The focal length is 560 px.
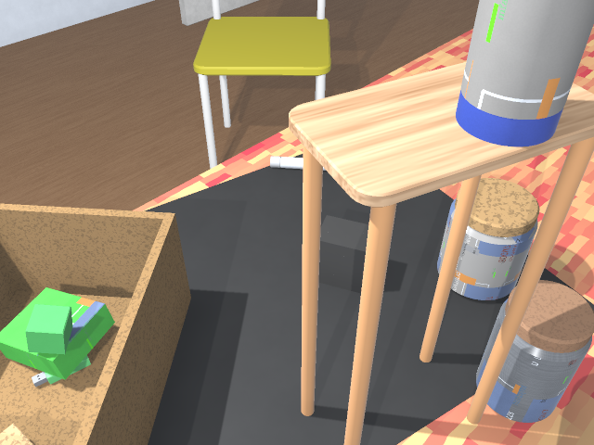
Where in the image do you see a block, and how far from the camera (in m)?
(342,253), 0.576 m

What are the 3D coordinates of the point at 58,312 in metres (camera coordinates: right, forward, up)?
(-0.209, 0.485, -0.079)

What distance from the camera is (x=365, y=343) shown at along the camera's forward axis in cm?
32.2

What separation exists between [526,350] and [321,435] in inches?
7.24

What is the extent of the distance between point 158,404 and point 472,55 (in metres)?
0.40

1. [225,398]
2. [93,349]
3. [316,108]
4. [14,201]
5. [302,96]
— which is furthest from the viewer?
[302,96]

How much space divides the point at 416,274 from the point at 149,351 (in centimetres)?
30.5

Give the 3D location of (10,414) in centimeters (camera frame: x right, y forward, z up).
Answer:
(-25.6, 49.3, -17.2)

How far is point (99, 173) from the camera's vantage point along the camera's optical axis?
2101mm

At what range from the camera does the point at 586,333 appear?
0.42 metres

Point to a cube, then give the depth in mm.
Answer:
[49,329], 470 mm

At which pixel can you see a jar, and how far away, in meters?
[494, 239], 0.538 meters

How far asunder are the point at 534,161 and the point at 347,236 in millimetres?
362

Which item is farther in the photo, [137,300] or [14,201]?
[14,201]

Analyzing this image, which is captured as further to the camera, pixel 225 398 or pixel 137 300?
pixel 225 398

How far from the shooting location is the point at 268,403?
1.660 feet

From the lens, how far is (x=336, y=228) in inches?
23.20

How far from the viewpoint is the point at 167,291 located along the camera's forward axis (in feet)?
1.67

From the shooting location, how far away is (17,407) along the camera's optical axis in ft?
1.64

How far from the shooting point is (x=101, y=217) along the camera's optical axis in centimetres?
52.0
